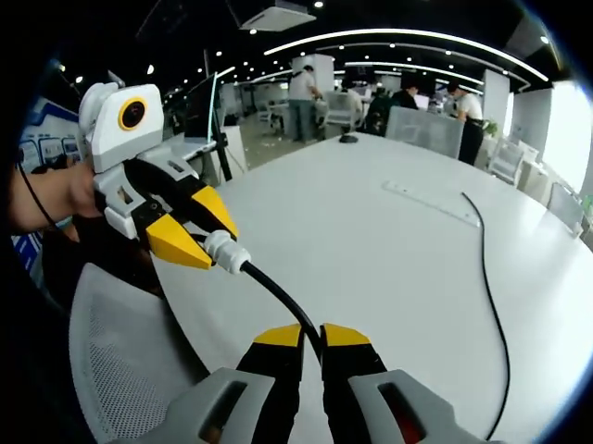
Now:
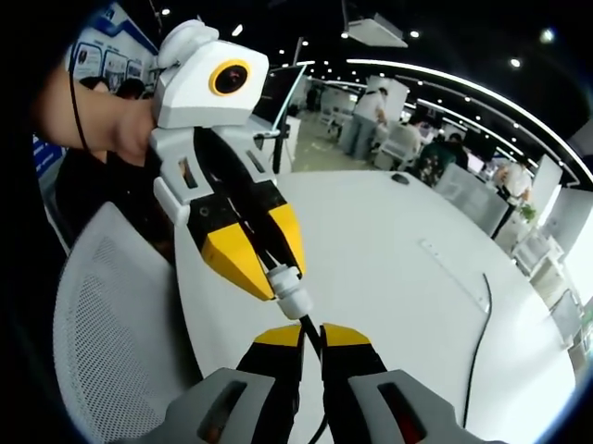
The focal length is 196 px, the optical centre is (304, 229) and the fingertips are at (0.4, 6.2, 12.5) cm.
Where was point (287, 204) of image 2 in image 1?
[207, 186]
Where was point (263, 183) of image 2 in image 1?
[184, 179]
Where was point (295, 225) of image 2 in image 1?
[217, 198]
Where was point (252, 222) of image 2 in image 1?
[182, 210]
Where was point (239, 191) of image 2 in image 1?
[167, 192]
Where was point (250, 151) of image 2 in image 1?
[170, 160]
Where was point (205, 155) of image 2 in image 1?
[136, 178]
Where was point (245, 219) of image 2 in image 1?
[175, 210]
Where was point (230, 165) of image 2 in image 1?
[156, 177]
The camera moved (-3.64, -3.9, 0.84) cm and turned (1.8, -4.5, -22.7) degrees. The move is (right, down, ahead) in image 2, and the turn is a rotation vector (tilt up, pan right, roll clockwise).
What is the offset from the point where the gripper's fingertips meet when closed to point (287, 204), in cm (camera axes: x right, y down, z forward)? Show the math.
In image 1: (207, 186)
Lens distortion: too large to triangulate
Depth by eye ~ 13.5 cm
Right of the camera = (x - centre x) * depth / focal length = (287 - 304) * 13.5 / 196 = -1.2 cm
Down from the camera = (y - centre y) * depth / focal length = (204 - 229) * 13.5 / 196 = -1.7 cm
Offset = (right, down, depth) - fingertips = (-1.2, -1.7, 13.5) - (0.4, 6.2, 12.5) = (-1.6, -7.9, 1.0) cm
Is that point where the fingertips would close? no
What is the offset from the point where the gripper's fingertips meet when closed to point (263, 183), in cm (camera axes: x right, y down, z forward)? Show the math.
In image 1: (184, 179)
Lens distortion: too large to triangulate
Depth by eye ~ 13.3 cm
Right of the camera ~ -2.9 cm
Down from the camera ~ -3.3 cm
Offset = (right, down, depth) - fingertips = (-2.9, -3.3, 13.3) - (0.4, 6.2, 12.5) = (-3.3, -9.5, 0.8) cm
Is that point where the fingertips would close? no
